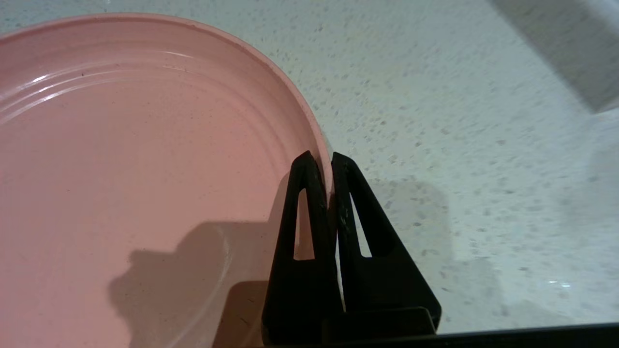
<question>The point at x=105, y=308 or the point at x=29, y=39, farther from camera?
Options: the point at x=29, y=39 | the point at x=105, y=308</question>
<answer>the point at x=29, y=39</answer>
<question>The point at x=30, y=127 is less than 26 cm from camera, true?
Options: No | Yes</question>
<answer>Yes</answer>
<question>Which one is closer up, the point at x=92, y=217 or the point at x=138, y=71?
Options: the point at x=138, y=71 | the point at x=92, y=217</question>
<answer>the point at x=92, y=217</answer>
